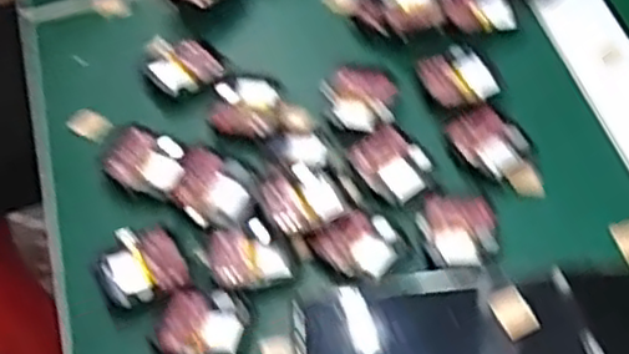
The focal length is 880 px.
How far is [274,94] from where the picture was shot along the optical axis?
0.503 meters

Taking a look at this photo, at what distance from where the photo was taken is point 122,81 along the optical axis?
1.704 feet

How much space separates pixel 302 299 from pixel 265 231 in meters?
0.042

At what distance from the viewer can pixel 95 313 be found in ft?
1.415

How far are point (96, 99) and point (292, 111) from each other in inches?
4.57

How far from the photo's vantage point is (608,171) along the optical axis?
45.0cm

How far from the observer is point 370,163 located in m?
0.463

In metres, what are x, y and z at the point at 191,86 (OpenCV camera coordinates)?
(-0.071, -0.052, 0.518)

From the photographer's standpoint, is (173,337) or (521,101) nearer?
(173,337)

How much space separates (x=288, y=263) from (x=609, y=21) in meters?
0.238

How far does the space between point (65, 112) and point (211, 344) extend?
0.592ft

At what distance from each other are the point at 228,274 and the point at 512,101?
186 mm

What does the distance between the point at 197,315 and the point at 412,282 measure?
0.104 metres

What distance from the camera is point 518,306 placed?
39.7 cm

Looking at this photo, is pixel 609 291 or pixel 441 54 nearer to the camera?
pixel 609 291

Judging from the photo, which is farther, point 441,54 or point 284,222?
point 441,54

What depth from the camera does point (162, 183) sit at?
1.553ft

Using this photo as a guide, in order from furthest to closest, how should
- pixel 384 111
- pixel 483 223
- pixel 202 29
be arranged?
pixel 202 29, pixel 384 111, pixel 483 223

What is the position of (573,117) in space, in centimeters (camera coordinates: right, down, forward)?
(13.9, -3.2, 47.0)

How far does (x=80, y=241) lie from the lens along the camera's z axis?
0.455 meters

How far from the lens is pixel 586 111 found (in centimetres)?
47.0

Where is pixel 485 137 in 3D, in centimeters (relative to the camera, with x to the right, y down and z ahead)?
(9.2, -2.1, 46.9)

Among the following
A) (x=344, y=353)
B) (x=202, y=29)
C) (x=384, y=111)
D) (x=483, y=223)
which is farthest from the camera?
(x=202, y=29)
